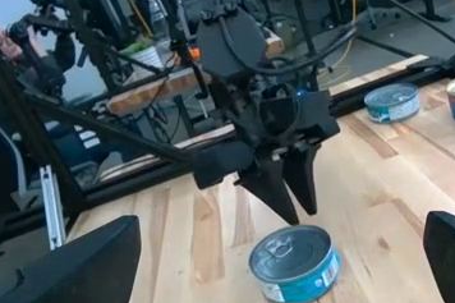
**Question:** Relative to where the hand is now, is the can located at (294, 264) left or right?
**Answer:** right

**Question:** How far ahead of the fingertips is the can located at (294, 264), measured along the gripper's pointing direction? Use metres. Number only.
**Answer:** 0.244

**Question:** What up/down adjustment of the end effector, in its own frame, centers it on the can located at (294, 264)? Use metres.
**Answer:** down: 0.170

